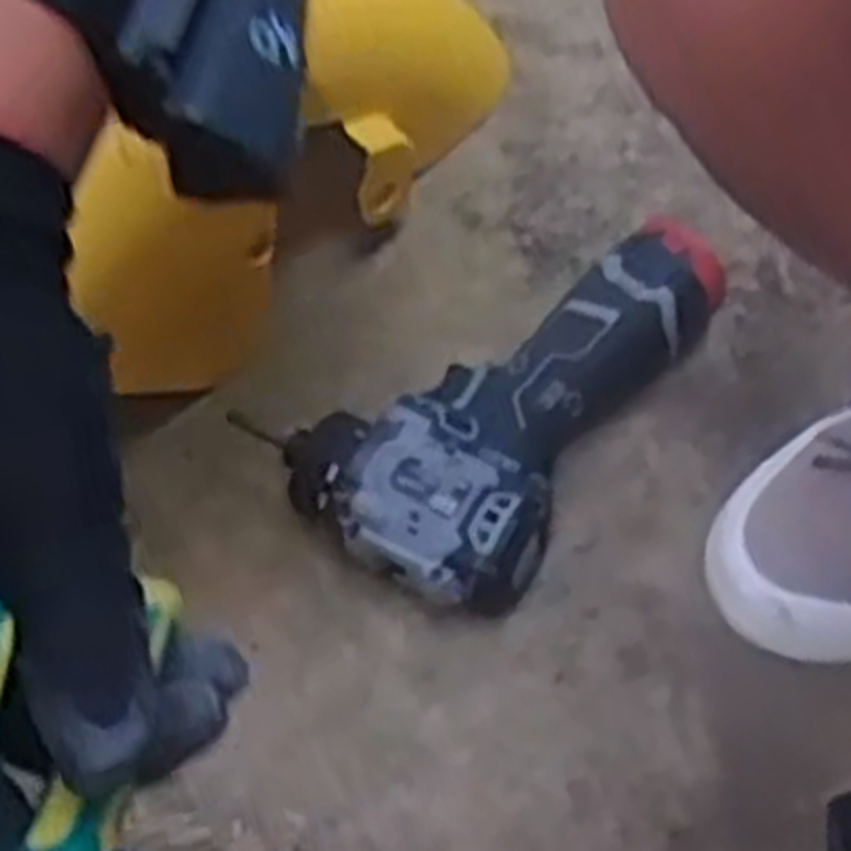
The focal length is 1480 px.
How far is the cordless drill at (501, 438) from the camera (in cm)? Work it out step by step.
Endpoints: (286, 490), (725, 291)
Physical size ≈ 20.8 cm
Apparent size = √((725 − 286)² + (490 − 291)²) = 482 px
Depth = focal length × physical size ÷ apparent size = 1480 × 20.8 ÷ 482 = 63.9 cm
